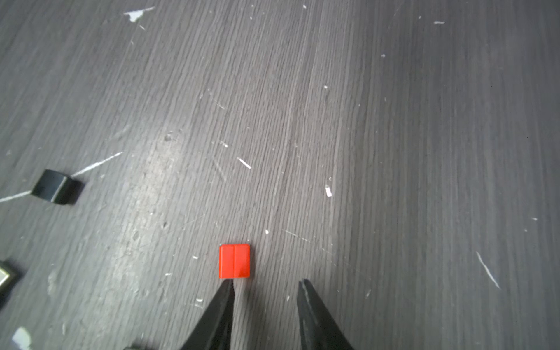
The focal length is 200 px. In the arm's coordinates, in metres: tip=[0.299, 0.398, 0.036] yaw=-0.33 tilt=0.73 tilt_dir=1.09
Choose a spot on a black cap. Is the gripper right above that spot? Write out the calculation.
Black cap: pixel (56, 191)
Going straight down, the gripper lands at: (266, 279)
Gap right in the picture: about -0.115 m
Gap up in the picture: about 0.044 m
Picture right, in the arm's axes = (cos(yaw), sin(yaw)) = (cos(-0.33), sin(-0.33)) = (0.946, -0.324)
Picture up, in the arm's axes = (-sin(yaw), cos(yaw)) = (0.324, 0.946)
Move = gap right * picture right + gap up * picture up = -0.115 * (0.946, -0.324) + 0.044 * (0.324, 0.946) = (-0.095, 0.079) m
Goal = tip + move = (0.299, 0.398) + (-0.095, 0.079) = (0.204, 0.477) m
Length of the move = sqrt((-0.095)^2 + 0.079^2) = 0.124 m
Lined up (within 0.02 m)? 0.124 >= 0.02, so no
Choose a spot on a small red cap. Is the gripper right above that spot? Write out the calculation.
Small red cap: pixel (234, 261)
Going straight down, the gripper lands at: (266, 279)
Gap right in the picture: about -0.018 m
Gap up in the picture: about 0.010 m
Picture right, in the arm's axes = (cos(yaw), sin(yaw)) = (cos(-0.33), sin(-0.33)) = (0.946, -0.324)
Picture up, in the arm's axes = (-sin(yaw), cos(yaw)) = (0.324, 0.946)
Move = gap right * picture right + gap up * picture up = -0.018 * (0.946, -0.324) + 0.010 * (0.324, 0.946) = (-0.014, 0.015) m
Goal = tip + move = (0.299, 0.398) + (-0.014, 0.015) = (0.285, 0.413) m
Length of the move = sqrt((-0.014)^2 + 0.015^2) = 0.021 m
Lined up (within 0.02 m)? 0.021 >= 0.02, so no
